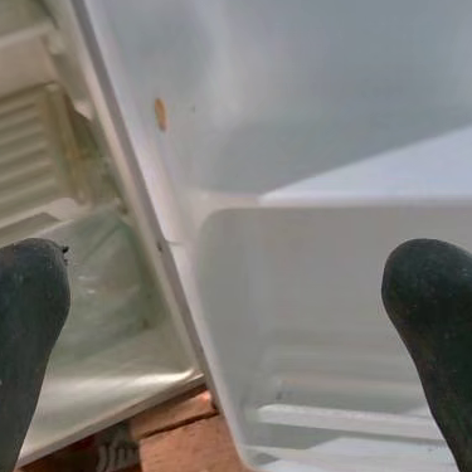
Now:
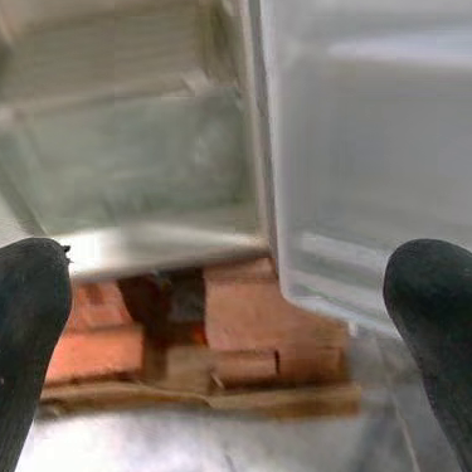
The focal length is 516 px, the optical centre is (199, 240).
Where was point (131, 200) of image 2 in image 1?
hidden
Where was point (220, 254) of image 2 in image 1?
[144, 401]
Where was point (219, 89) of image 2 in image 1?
[97, 211]
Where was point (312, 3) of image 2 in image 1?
[214, 128]
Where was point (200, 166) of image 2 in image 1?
[94, 299]
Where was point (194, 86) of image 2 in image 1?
[63, 216]
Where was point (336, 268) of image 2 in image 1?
[310, 437]
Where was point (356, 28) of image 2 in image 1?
[290, 156]
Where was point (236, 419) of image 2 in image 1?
out of view
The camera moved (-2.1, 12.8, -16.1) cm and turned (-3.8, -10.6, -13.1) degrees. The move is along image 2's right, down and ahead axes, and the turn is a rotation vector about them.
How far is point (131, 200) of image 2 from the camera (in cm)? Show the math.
Same point in image 1: hidden, so can't triangulate
Depth by eye ≈ 84.4 cm
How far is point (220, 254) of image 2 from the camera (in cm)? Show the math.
Same point in image 1: (144, 401)
Lens distortion: small
Corrected for the turn = (144, 401) rotated by (3.8, 10.6, 13.1) degrees = (209, 358)
Parallax in y = 358 − 254 = 104 px
Pixels from centre = 358 − 240 = 118 px
Depth = (focal length × move down − pixels from centre × move ahead) / parallax = (516 × 12.8 − 118 × (-16.1)) / 104 = (6604.8 − (-1899.8)) / 104 = 8504.6 / 104 = 81.8 cm
